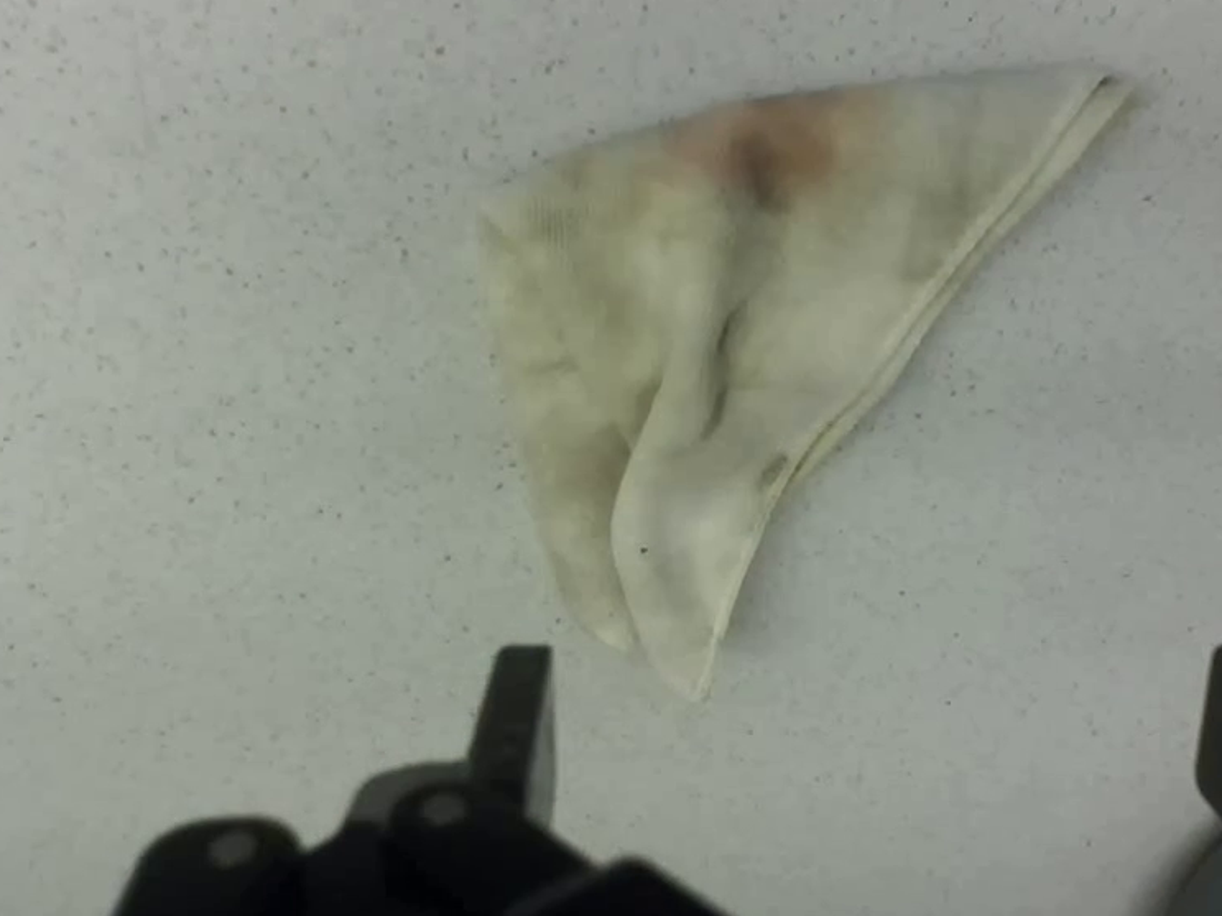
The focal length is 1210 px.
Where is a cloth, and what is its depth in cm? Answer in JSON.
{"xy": [734, 254], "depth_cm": 39.1}
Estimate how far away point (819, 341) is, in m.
0.41
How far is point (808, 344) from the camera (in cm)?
41.1
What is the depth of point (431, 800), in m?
0.12
